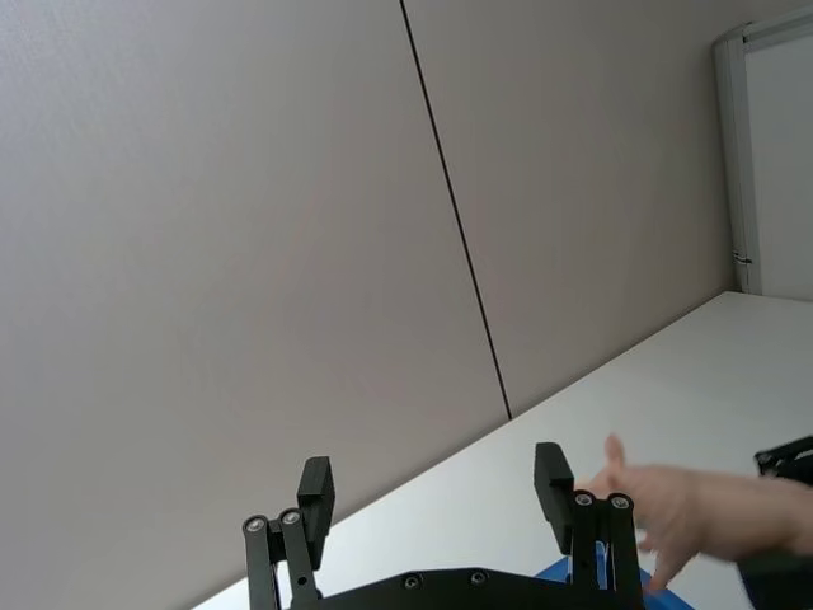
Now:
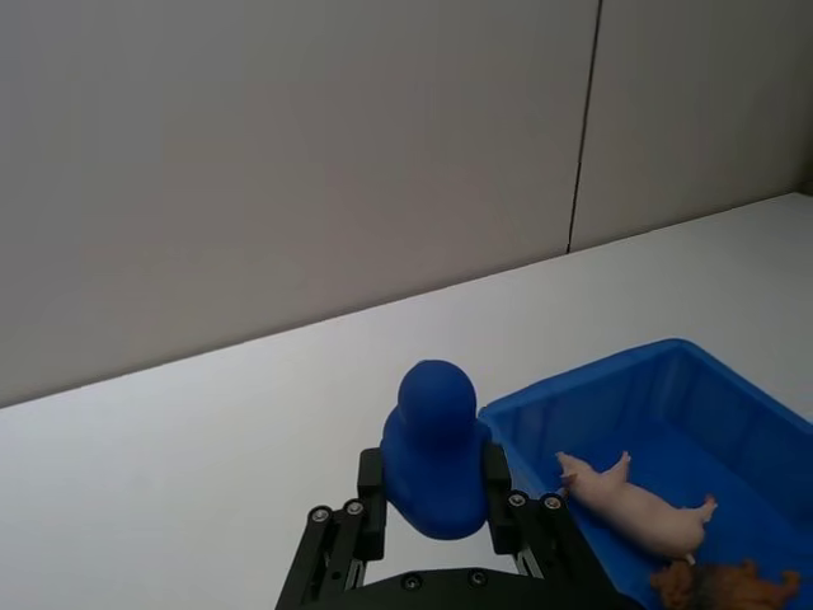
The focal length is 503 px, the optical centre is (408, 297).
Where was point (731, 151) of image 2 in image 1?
[641, 278]
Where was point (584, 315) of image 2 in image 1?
[525, 505]
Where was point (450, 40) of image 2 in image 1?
[313, 278]
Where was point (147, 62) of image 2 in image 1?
[14, 391]
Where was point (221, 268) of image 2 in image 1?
[131, 556]
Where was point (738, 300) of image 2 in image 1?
[685, 443]
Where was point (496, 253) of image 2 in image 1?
[431, 447]
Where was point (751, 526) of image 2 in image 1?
out of view
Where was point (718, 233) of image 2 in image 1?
[657, 360]
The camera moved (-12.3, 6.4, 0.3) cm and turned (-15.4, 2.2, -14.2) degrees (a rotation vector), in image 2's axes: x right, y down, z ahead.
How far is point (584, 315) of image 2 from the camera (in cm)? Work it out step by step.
Match in image 1: (525, 505)
Lens distortion: small
Without the rotation = (525, 505) rotated by (15.4, -2.2, 14.2) degrees = (463, 377)
Parallax in x = 463 − 584 = -121 px
Pixels from centre = 463 − 408 = 55 px
Depth = (focal length × move right − pixels from centre × move ahead) / parallax = (503 × (-12.3) − 55 × 0.3) / (-121) = (-6186.9 − 16.5) / (-121) = -6203.4 / (-121) = 51.3 cm
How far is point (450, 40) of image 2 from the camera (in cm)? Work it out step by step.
Match in image 1: (313, 278)
Lens distortion: small
Without the rotation = (313, 278) rotated by (15.4, -2.2, 14.2) degrees = (313, 111)
Parallax in x = 313 − 450 = -137 px
Pixels from centre = 313 − 408 = -95 px
Depth = (focal length × move right − pixels from centre × move ahead) / parallax = (503 × (-12.3) − (-95) × 0.3) / (-137) = (-6186.9 − (-28.5)) / (-137) = -6158.4 / (-137) = 45.0 cm
